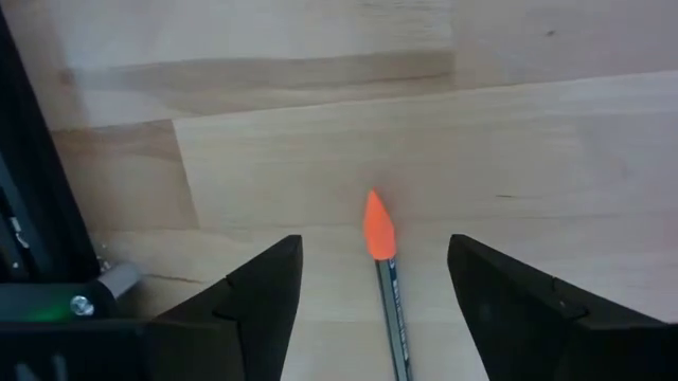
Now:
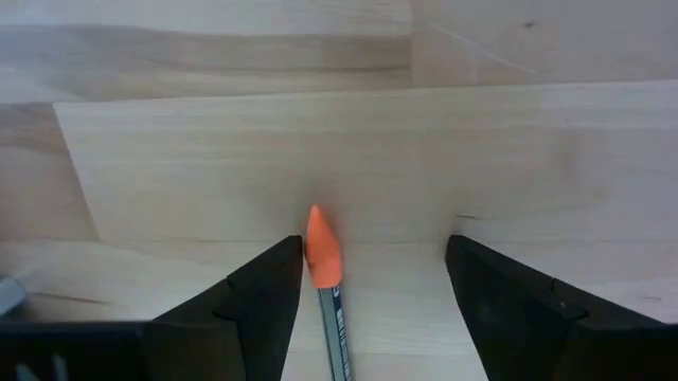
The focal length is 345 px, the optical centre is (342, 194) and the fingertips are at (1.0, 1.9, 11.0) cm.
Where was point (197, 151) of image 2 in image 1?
[281, 151]
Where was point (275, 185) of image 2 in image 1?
[344, 176]
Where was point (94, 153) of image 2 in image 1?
[201, 157]
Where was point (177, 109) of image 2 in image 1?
[266, 118]
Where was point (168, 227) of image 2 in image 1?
[256, 214]
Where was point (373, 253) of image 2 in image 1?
[424, 230]
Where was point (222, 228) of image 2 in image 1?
[301, 213]
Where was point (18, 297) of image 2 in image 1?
[133, 279]
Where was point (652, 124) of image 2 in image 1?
[654, 110]
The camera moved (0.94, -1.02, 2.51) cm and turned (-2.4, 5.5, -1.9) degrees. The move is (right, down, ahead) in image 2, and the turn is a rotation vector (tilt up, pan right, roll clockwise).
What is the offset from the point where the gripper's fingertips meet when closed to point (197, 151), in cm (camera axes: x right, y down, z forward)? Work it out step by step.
In image 1: (281, 151)
Lens distortion: small
Without the rotation = (281, 151) rotated by (2.4, -5.5, 1.9) degrees = (247, 132)
Shift in x = 247 - 197 = 50 px
Pixels from centre = 247 - 342 = -95 px
Depth = (focal length * move right - pixels from centre * move ahead) / shift = (345 * 0.94 - (-95) * 2.51) / 50 = (324.3 - (-238.45)) / 50 = 562.75 / 50 = 11.3 cm
Right of the camera = (x - centre x) * depth / focal length = (197 - 342) * 11.3 / 345 = -4.7 cm
Down from the camera = (y - centre y) * depth / focal length = (151 - 194) * 11.3 / 345 = -1.4 cm
Offset = (right, down, depth) - fingertips = (-4.7, -1.4, 11.3) - (1.0, 1.9, 11.0) = (-5.7, -3.3, 0.3) cm
Would the fingertips close on that exact spot? no
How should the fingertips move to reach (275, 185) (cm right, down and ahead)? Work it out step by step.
In image 1: (344, 176)
Lens distortion: small
Without the rotation = (344, 176) rotated by (2.4, -5.5, 1.9) degrees = (312, 161)
Shift in x = 312 - 275 = 37 px
Pixels from centre = 312 - 342 = -30 px
Depth = (focal length * move right - pixels from centre * move ahead) / shift = (345 * 0.94 - (-30) * 2.51) / 37 = (324.3 - (-75.3)) / 37 = 399.6 / 37 = 10.8 cm
Right of the camera = (x - centre x) * depth / focal length = (275 - 342) * 10.8 / 345 = -2.1 cm
Down from the camera = (y - centre y) * depth / focal length = (185 - 194) * 10.8 / 345 = -0.3 cm
Offset = (right, down, depth) - fingertips = (-2.1, -0.3, 10.8) - (1.0, 1.9, 11.0) = (-3.1, -2.2, -0.2) cm
Would the fingertips close on that exact spot? no
